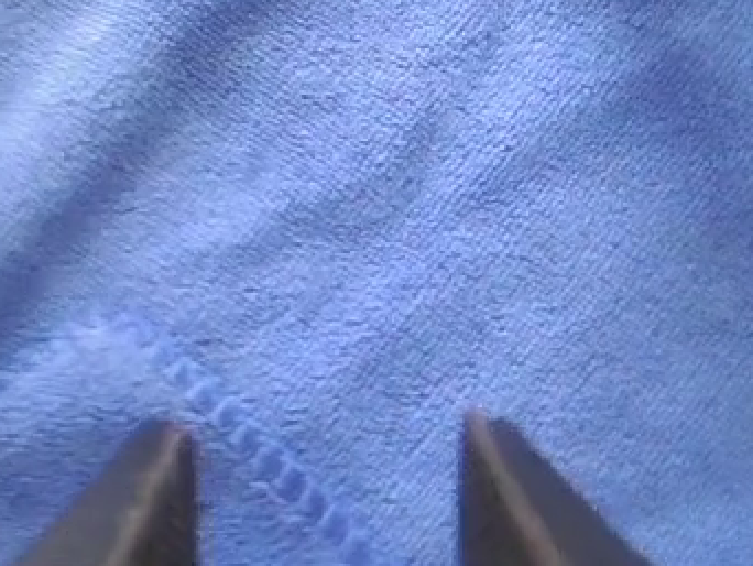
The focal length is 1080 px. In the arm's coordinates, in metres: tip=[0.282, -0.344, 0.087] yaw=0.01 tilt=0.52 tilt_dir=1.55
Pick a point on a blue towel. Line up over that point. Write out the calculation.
Blue towel: at (302, 91)
Going straight down, the gripper lands at: (314, 463)
Error right in the picture ≈ -0.002 m
Error up in the picture ≈ 0.061 m
Picture right, in the arm's axes = (cos(yaw), sin(yaw)) = (cos(0.01), sin(0.01)) = (1.000, 0.010)
Picture up, in the arm's axes = (-sin(yaw), cos(yaw)) = (-0.010, 1.000)
Move = error right × picture right + error up × picture up = -0.002 × (1.000, 0.010) + 0.061 × (-0.010, 1.000) = (-0.003, 0.061) m
New position = tip + move = (0.282, -0.344) + (-0.003, 0.061) = (0.279, -0.283) m
Distance to move = √((-0.003)² + 0.061²) = 0.061 m
Lined up before the move (within 0.02 m)? 0.061 ≥ 0.02, so no
